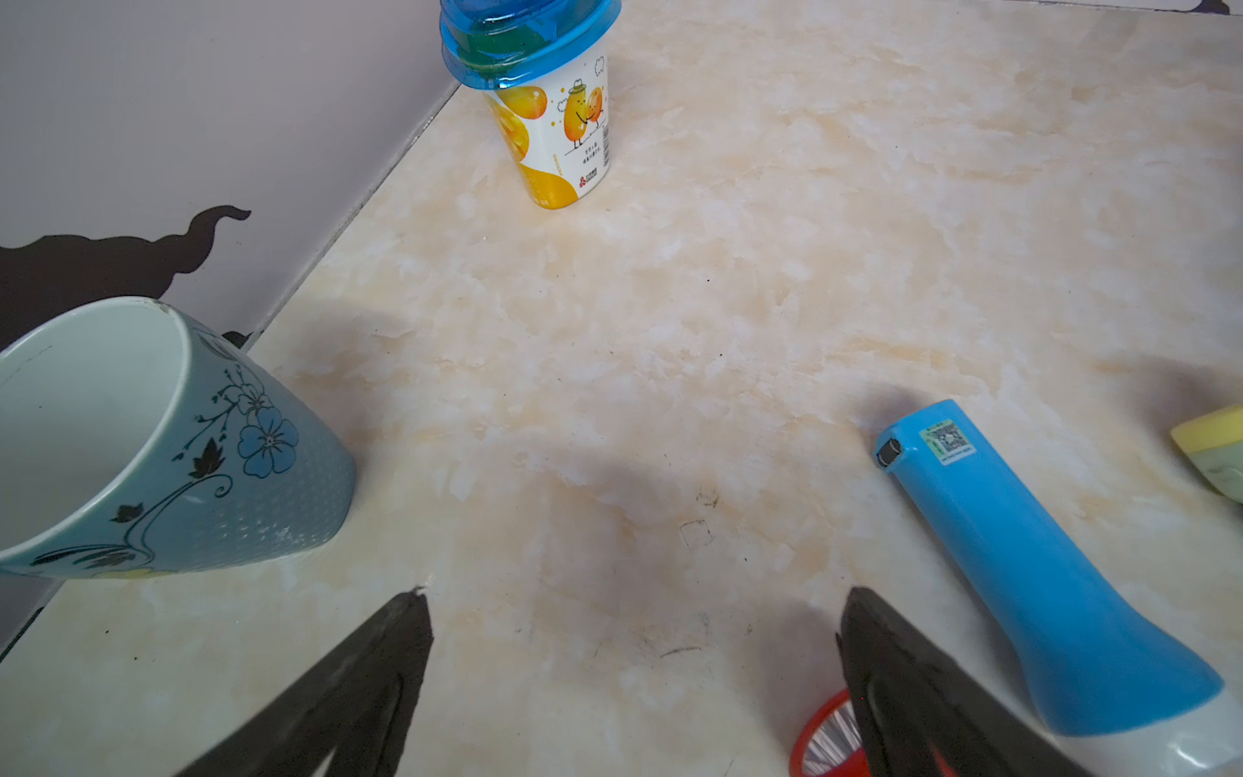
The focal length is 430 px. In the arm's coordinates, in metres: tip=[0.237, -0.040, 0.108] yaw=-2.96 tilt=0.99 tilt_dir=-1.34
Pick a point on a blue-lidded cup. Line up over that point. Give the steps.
Blue-lidded cup: at (524, 50)
Where the gripper would land: (644, 630)
Offset right in the image ~ -0.049 m
Offset up in the image ~ 0.229 m
Image right, in the arm's axes = (cos(yaw), sin(yaw)) = (cos(-2.96), sin(-2.96)) = (-0.984, -0.181)
Image up, in the arm's axes = (-sin(yaw), cos(yaw)) = (0.181, -0.984)
Move = offset right * image right + offset up * image up = -0.049 * (-0.984, -0.181) + 0.229 * (0.181, -0.984) = (0.090, -0.216) m
Target = tip + move = (0.237, -0.040) + (0.090, -0.216) = (0.327, -0.256) m
Distance to move = sqrt(0.090**2 + (-0.216)**2) = 0.234 m
Lined up already (within 0.02 m)? 0.234 >= 0.02, so no
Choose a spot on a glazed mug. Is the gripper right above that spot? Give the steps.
Glazed mug: at (170, 465)
Where the gripper would land: (644, 630)
Offset right in the image ~ -0.135 m
Offset up in the image ~ 0.039 m
Image right, in the arm's axes = (cos(yaw), sin(yaw)) = (cos(-2.96), sin(-2.96)) = (-0.984, -0.181)
Image up, in the arm's axes = (-sin(yaw), cos(yaw)) = (0.181, -0.984)
Move = offset right * image right + offset up * image up = -0.135 * (-0.984, -0.181) + 0.039 * (0.181, -0.984) = (0.140, -0.014) m
Target = tip + move = (0.237, -0.040) + (0.140, -0.014) = (0.377, -0.054) m
Distance to move = sqrt(0.140**2 + (-0.014)**2) = 0.141 m
Lined up (within 0.02 m)? 0.141 >= 0.02, so no
